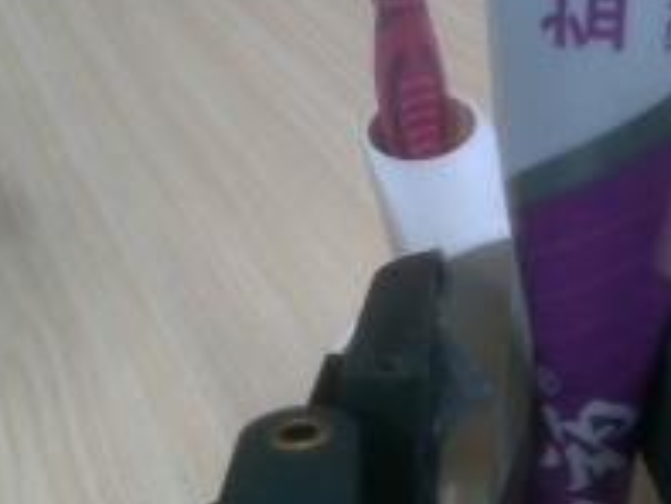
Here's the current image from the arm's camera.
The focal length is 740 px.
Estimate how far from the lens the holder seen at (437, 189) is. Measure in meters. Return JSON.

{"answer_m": 0.101}

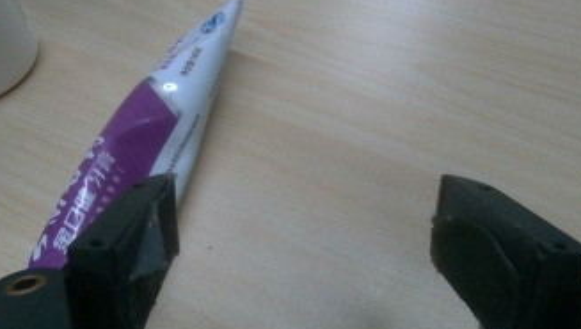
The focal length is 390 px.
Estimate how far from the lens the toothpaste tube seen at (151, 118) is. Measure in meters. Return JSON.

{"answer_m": 0.144}

